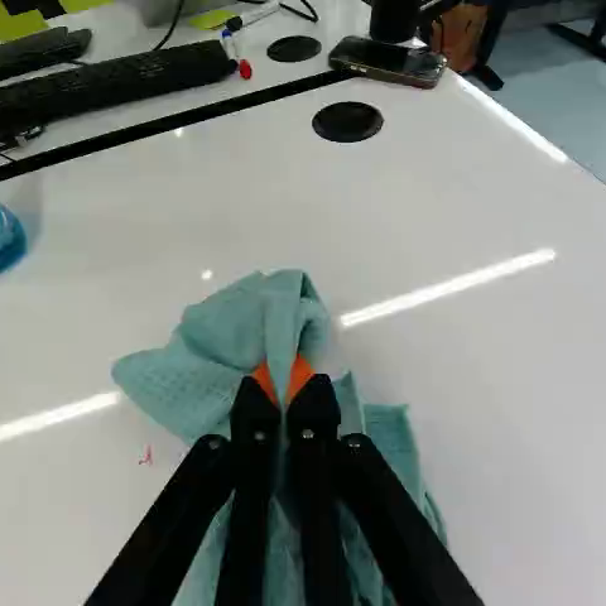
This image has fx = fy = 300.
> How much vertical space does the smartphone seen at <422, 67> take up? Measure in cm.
approximately 1.7 cm
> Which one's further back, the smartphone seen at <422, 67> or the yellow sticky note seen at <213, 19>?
the yellow sticky note
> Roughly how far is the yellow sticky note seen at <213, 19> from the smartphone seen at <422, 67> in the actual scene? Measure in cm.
approximately 42.3 cm
